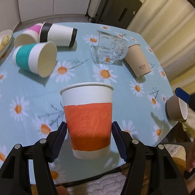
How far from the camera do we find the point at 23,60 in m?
0.126

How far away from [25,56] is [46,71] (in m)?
0.056

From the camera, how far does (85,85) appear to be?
98 millimetres

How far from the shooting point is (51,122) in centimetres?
15.7

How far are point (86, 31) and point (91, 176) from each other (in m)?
0.425

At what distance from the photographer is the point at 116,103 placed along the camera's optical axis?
212 mm

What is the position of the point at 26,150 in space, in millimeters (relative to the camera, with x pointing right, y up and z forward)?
(-68, -52, 60)

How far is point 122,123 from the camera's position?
0.662 ft

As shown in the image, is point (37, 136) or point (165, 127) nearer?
point (37, 136)

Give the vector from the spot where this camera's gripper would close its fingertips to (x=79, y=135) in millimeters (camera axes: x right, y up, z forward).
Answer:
(-9, -4, -32)

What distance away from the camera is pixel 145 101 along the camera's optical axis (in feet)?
0.807

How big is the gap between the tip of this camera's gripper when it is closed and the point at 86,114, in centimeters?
3.9

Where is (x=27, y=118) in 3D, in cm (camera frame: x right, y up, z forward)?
(-13.8, -4.0, 14.3)

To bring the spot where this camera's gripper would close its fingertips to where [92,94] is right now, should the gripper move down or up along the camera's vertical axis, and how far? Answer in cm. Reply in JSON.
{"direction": "up", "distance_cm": 4.2}

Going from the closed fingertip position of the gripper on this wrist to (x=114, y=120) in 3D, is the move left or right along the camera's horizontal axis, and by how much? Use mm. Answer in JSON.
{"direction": "right", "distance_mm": 49}

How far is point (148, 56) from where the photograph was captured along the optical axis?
34.2 centimetres

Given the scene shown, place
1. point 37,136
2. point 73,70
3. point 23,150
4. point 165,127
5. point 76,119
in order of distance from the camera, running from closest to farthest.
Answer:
point 23,150 → point 76,119 → point 37,136 → point 73,70 → point 165,127

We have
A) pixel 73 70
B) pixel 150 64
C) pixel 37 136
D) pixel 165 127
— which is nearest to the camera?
pixel 37 136

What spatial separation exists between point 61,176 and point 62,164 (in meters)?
0.031

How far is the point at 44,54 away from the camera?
0.441 ft

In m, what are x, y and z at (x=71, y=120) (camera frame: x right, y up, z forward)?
(-0.029, -0.026, 0.100)

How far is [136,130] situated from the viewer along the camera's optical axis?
208 millimetres

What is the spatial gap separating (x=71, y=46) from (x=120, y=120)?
223 millimetres

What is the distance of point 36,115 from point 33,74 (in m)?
0.097

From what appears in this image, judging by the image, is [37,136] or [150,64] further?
[150,64]

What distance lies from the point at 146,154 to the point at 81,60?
0.232 meters

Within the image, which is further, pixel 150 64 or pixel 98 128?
pixel 150 64
